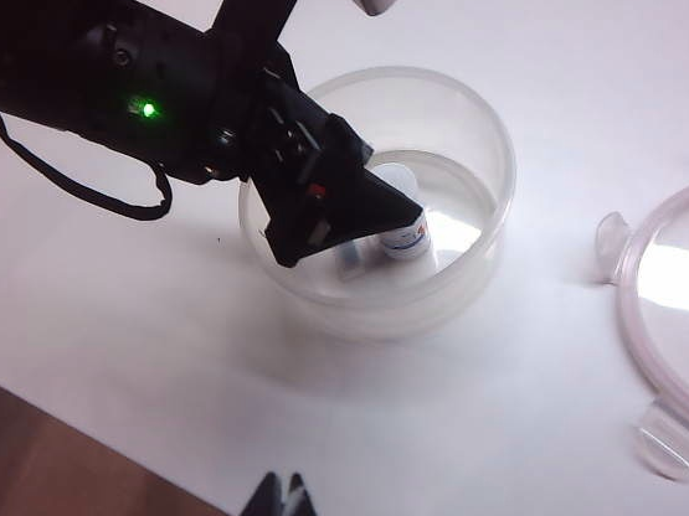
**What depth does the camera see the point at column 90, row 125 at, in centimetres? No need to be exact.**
Around 21cm

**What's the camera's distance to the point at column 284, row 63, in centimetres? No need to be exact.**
Around 28cm

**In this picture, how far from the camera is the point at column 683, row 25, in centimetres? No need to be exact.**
Around 39cm

